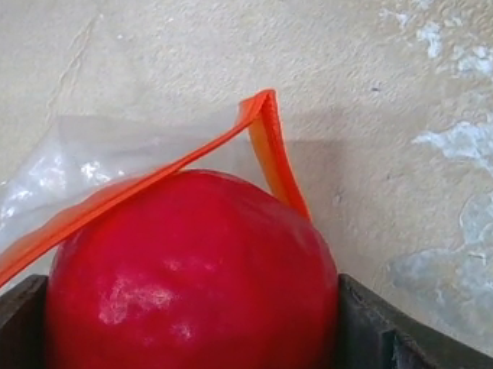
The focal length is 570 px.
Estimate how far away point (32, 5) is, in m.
0.226
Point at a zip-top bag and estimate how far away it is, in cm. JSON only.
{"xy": [48, 184], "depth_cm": 22.2}
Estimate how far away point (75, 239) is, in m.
0.127
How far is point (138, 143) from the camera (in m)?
0.201
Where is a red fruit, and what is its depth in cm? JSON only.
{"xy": [185, 336], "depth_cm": 11.1}
